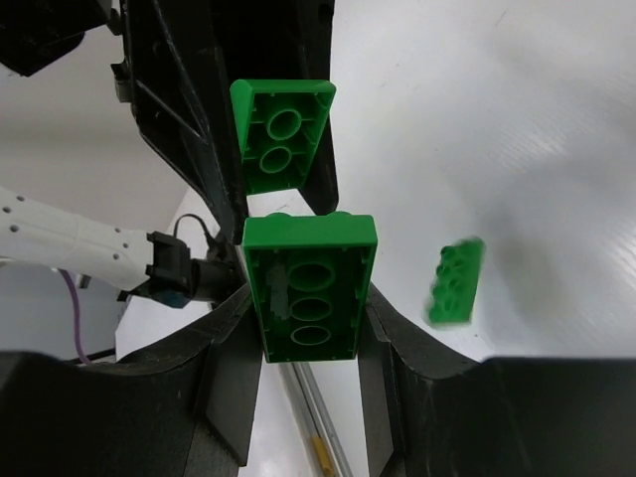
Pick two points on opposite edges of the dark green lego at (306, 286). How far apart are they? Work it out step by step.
Real span ≈ 3.1 cm
Edge pixels: (252, 288), (368, 285)
Span in the image = √((368 − 252)² + (288 − 285)²) = 116 px
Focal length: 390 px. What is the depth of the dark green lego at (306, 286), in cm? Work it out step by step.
Distance = focal length × real span ÷ span in the image = 390 × 3.1 ÷ 116 = 10.4 cm
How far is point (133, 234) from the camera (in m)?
0.476
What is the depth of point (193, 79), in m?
0.130
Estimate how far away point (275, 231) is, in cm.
9.2
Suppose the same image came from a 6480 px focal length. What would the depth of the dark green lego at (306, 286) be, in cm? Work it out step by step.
Distance = focal length × real span ÷ span in the image = 6480 × 3.1 ÷ 116 = 173.2 cm
